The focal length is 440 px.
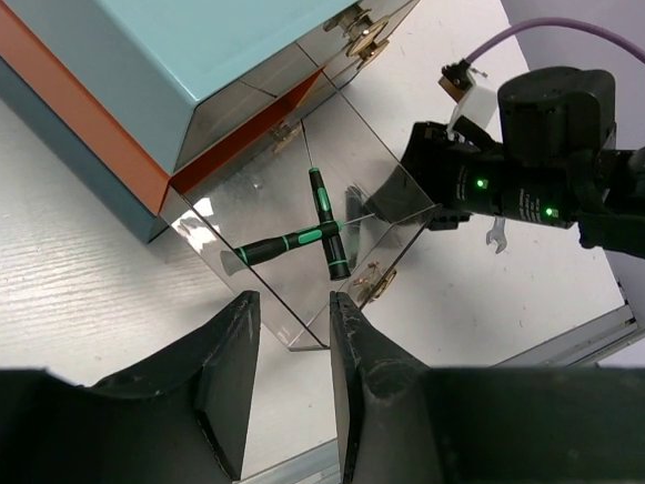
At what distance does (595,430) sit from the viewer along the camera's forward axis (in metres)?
0.032

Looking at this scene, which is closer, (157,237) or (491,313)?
(157,237)

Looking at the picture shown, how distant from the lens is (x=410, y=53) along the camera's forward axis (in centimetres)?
61.9

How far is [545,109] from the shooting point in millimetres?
302

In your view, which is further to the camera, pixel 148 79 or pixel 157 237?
pixel 157 237

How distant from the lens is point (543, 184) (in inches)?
13.28

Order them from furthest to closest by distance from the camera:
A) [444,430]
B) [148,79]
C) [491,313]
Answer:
[491,313] → [148,79] → [444,430]

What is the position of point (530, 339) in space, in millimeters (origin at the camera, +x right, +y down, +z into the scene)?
(270, 127, 569)

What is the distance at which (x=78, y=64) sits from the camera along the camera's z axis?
0.227m

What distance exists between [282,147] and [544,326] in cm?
42.4

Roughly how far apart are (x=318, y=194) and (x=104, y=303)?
202mm

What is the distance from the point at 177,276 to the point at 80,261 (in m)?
0.080

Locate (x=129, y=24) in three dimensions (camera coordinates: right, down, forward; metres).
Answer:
(-0.082, -0.092, 0.182)

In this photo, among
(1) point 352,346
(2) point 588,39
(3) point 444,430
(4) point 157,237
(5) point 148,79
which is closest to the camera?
(3) point 444,430

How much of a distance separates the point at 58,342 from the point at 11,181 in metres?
0.140

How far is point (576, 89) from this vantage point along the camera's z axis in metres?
0.292

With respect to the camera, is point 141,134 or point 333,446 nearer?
point 141,134

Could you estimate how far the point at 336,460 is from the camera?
41.0 cm

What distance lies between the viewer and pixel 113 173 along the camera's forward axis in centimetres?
32.2

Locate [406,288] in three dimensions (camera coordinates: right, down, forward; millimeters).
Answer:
(97, 53, 503)

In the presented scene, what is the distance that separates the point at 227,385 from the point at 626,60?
32.47 inches

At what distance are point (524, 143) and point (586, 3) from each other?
565 mm

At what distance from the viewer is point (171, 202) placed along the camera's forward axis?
282mm
